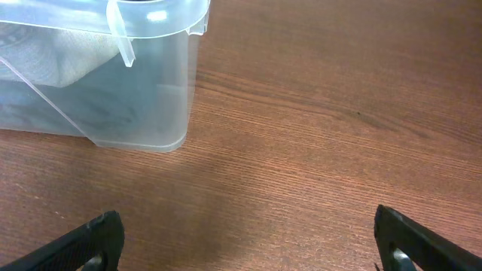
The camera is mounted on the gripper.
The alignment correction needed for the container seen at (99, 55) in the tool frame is 6 cm left and 6 cm up.
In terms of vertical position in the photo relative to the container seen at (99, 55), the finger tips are further down.
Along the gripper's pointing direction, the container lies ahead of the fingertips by 4 cm.
